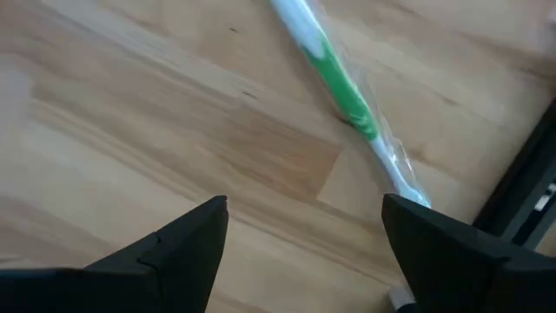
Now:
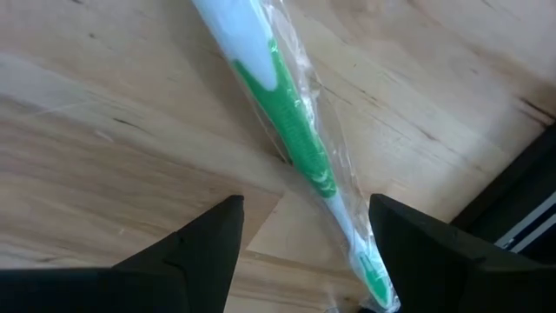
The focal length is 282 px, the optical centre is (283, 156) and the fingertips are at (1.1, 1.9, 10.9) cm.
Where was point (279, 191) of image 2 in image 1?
[340, 145]
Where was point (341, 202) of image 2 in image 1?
[383, 144]
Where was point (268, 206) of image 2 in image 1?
[333, 158]
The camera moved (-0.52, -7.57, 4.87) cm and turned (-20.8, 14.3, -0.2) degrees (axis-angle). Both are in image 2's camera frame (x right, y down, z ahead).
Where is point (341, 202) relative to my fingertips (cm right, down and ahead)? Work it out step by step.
Same point in image 1: (383, 144)
Lens distortion: small
Corrected for the turn = (383, 144) rotated by (20.8, -14.3, 0.2) degrees = (313, 39)
Shift in y = 39 - 202 = -163 px
Pixels from centre = 39 - 156 = -117 px
Depth = (focal length * move down - pixels from centre * move ahead) / shift = (282 * (-7.57) - (-117) * 4.87) / (-163) = (-2134.74 - (-569.79)) / (-163) = -1564.95 / (-163) = 9.6 cm
Right of the camera = (x - centre x) * depth / focal length = (341 - 283) * 9.6 / 282 = 2.0 cm
Down from the camera = (y - centre y) * depth / focal length = (202 - 156) * 9.6 / 282 = 1.6 cm
Offset = (right, down, depth) - fingertips = (2.0, 1.6, 9.6) - (1.1, 1.9, 10.9) = (0.9, -0.3, -1.3) cm
Is that point where the fingertips would close? yes
